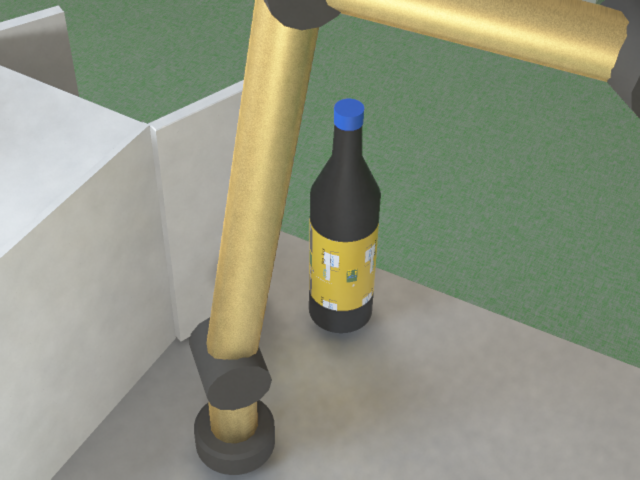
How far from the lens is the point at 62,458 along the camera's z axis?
110.4 cm

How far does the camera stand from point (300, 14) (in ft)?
2.44

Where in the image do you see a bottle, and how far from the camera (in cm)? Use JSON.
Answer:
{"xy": [344, 229], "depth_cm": 112.5}

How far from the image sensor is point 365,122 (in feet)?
8.87

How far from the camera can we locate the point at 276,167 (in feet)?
2.79

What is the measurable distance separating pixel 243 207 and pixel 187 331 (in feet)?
1.25

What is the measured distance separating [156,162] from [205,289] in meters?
0.21

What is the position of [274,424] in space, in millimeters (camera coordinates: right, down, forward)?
(-48, 193, 1114)

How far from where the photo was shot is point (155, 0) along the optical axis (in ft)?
10.14

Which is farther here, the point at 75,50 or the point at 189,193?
the point at 75,50

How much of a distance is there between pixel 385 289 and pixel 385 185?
1258mm

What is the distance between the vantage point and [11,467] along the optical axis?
102.3 centimetres

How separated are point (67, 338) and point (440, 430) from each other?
1.339ft

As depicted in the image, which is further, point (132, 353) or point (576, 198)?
point (576, 198)

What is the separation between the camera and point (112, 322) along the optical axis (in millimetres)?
1091

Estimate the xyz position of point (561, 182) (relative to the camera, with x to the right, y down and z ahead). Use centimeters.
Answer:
(57.9, -13.8, 255.3)

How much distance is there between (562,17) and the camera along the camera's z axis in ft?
2.36

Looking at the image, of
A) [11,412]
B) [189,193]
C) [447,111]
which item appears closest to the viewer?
[11,412]
